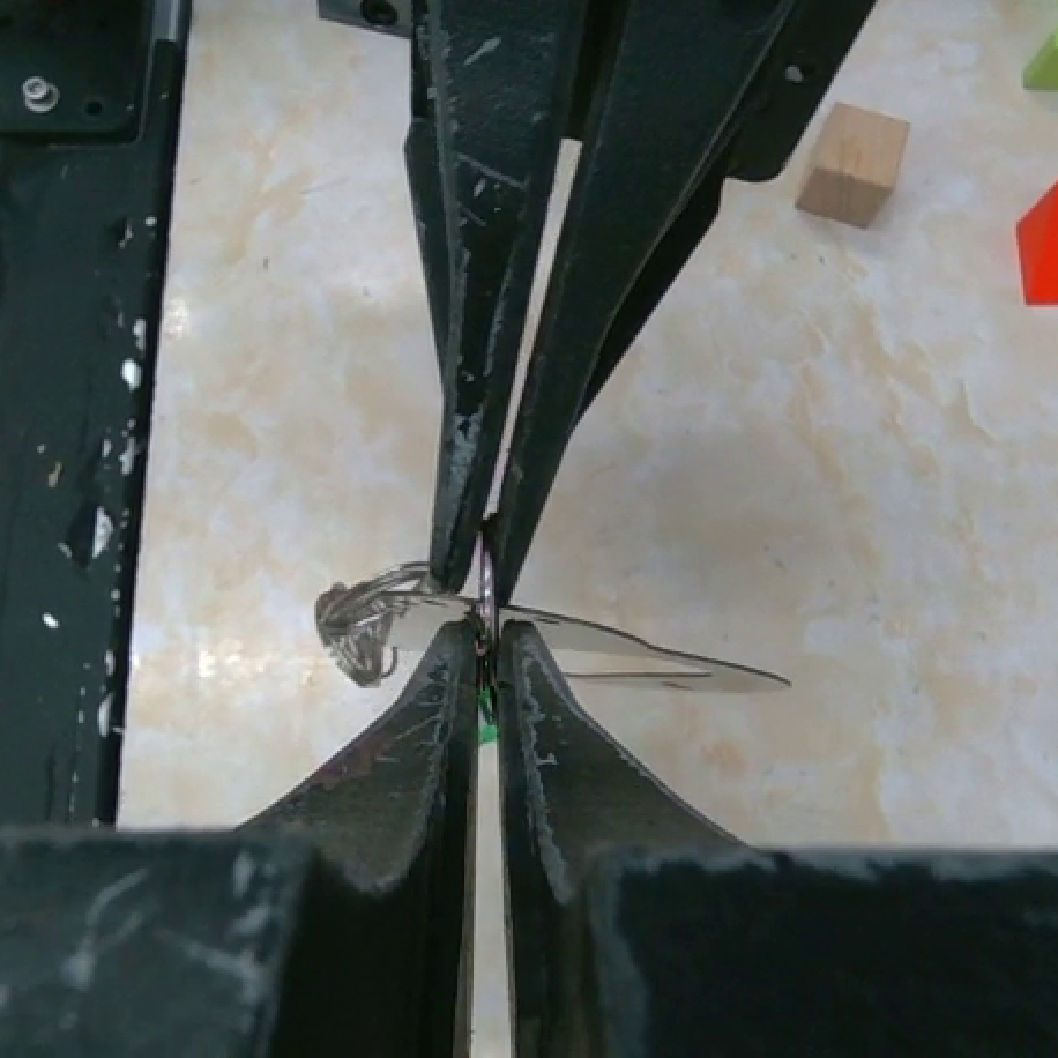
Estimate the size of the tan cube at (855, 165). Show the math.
Physical size ≈ 4.0 cm
Opposite edges: (838, 219), (873, 112)
Size in pixels = √((873 − 838)² + (219 − 112)²) = 113 px
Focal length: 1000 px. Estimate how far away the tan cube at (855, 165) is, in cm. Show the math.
Distance from the camera = focal length × physical size ÷ size in pixels = 1000 × 4.0 ÷ 113 = 35.4 cm
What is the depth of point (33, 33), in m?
0.40
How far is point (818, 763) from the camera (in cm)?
34.5
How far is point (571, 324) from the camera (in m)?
0.12
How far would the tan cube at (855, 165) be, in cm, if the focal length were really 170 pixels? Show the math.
Distance from the camera = focal length × physical size ÷ size in pixels = 170 × 4.0 ÷ 113 = 6.0 cm
